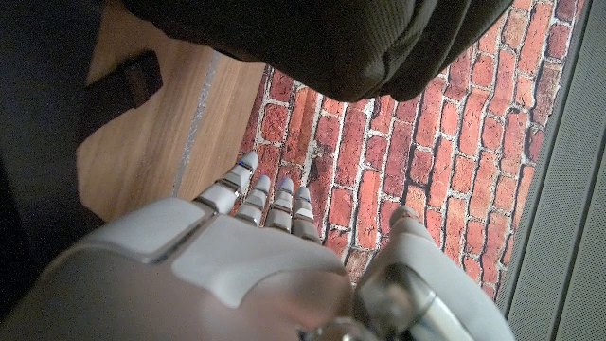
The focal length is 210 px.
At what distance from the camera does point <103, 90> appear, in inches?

5.0

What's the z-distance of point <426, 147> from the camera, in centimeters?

58.9

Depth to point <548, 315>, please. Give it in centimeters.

105.0

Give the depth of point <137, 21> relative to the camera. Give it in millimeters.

138

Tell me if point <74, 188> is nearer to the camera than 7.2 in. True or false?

True

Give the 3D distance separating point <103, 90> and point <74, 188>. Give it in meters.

0.073

